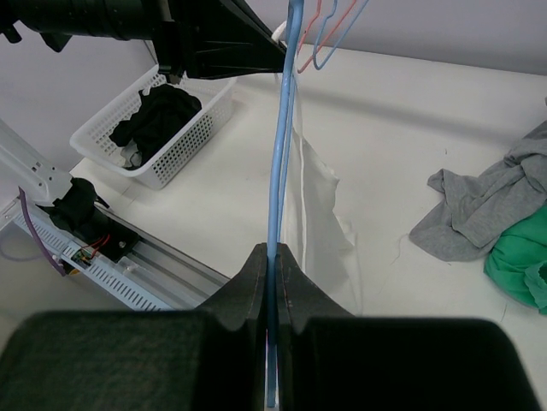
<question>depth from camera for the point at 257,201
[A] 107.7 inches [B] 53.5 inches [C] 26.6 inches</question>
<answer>[C] 26.6 inches</answer>
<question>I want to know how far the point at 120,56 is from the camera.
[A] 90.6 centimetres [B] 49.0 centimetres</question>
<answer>[A] 90.6 centimetres</answer>
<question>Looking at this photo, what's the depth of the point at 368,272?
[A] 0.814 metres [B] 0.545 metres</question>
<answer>[B] 0.545 metres</answer>
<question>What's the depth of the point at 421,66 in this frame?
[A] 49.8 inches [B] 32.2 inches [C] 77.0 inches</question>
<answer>[B] 32.2 inches</answer>
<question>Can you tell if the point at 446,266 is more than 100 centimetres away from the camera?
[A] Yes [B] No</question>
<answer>[B] No</answer>
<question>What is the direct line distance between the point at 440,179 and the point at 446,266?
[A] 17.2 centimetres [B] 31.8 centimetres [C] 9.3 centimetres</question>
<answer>[A] 17.2 centimetres</answer>
